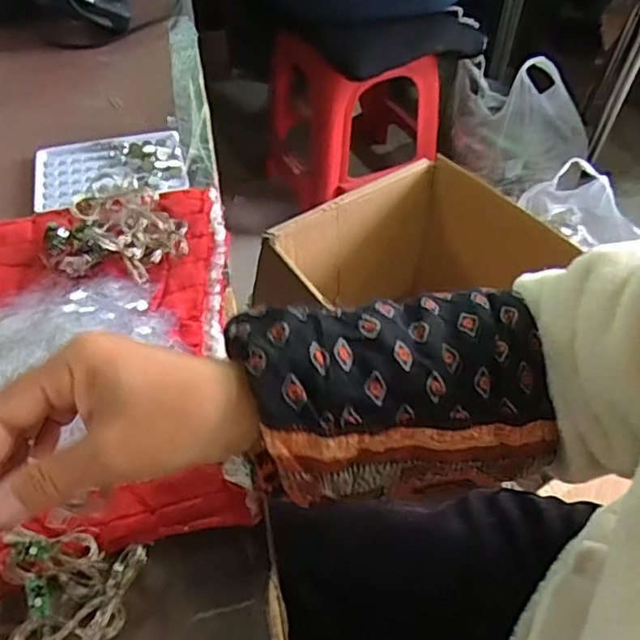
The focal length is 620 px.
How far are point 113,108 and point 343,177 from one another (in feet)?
2.94

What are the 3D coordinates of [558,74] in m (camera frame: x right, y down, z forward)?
(0.563, -0.580, 1.452)

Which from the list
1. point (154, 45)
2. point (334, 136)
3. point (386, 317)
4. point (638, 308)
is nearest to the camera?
point (638, 308)

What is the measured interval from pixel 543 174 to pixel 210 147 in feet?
4.01

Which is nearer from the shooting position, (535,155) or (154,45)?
(154,45)

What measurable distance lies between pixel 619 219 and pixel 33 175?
1056mm

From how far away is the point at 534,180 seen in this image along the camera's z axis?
5.219 feet

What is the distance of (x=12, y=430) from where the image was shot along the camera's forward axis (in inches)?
10.75

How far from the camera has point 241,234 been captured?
5.518 ft

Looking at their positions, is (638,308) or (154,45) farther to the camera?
(154,45)

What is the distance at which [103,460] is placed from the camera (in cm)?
25.5

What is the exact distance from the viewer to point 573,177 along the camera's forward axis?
1164mm

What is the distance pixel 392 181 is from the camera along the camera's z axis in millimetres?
878

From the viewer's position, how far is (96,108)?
64.5 cm

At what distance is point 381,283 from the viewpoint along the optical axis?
38.82 inches

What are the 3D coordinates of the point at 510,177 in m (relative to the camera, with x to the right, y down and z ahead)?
(0.491, -0.366, 1.584)

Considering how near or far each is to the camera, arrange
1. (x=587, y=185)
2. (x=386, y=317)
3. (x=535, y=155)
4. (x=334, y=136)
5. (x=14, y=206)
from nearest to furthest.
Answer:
1. (x=386, y=317)
2. (x=14, y=206)
3. (x=587, y=185)
4. (x=334, y=136)
5. (x=535, y=155)

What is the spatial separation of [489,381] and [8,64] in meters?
0.68

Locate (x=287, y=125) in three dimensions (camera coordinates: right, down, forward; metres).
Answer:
(-0.087, -0.517, 1.641)

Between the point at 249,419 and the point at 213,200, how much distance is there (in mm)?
299

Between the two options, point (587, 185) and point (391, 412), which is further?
point (587, 185)

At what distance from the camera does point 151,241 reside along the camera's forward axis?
1.596 feet

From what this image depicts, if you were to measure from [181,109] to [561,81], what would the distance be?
1.17 metres
